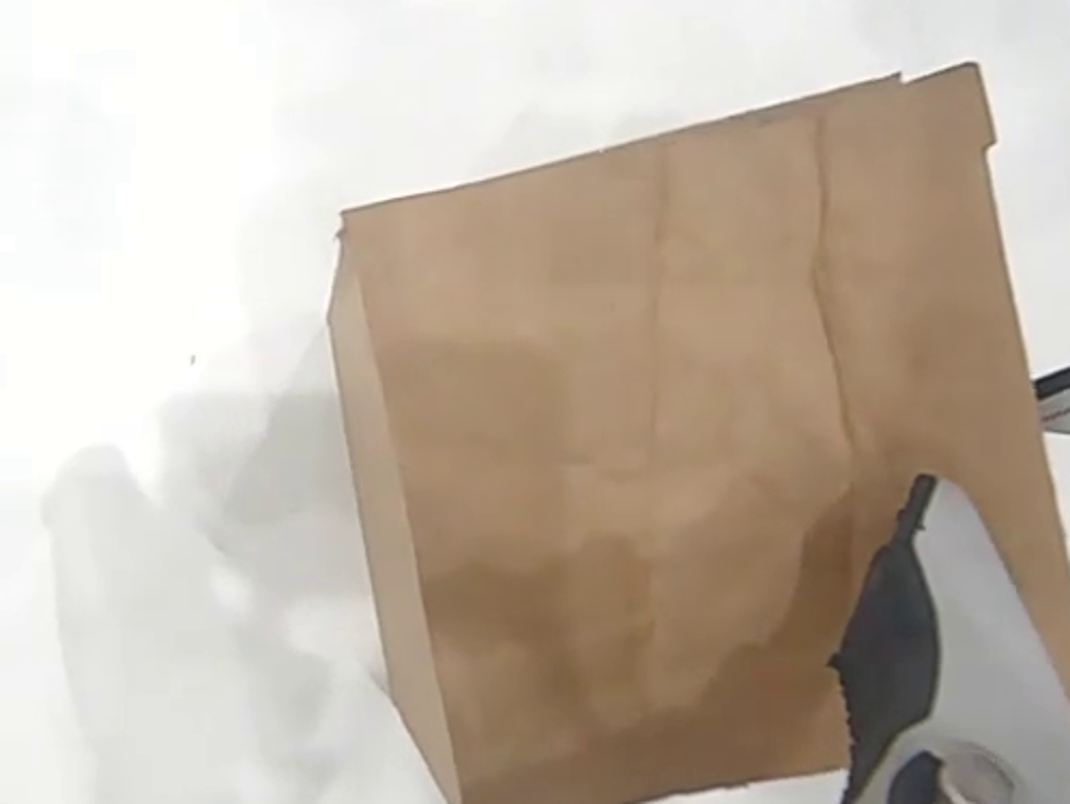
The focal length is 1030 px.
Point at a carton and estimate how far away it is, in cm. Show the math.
Position in the image: (677, 452)
Edges: (633, 142), (773, 778)
Size in the image = √((773 - 633)² + (778 - 142)²) = 651 px
Actual size ≈ 8.3 cm
Depth = focal length × actual size / size in the image = 1030 × 8.3 / 651 = 13.1 cm
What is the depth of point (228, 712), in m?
0.203
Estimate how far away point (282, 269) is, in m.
0.208
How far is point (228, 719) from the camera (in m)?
0.203
